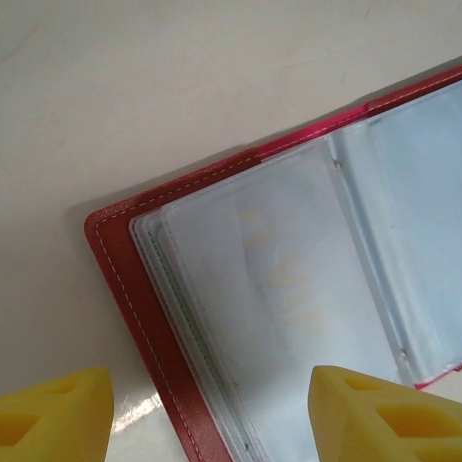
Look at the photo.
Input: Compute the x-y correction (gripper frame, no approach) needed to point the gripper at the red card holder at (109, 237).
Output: left 1.2 inches, then up 0.8 inches
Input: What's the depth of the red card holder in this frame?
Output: 4.7 inches
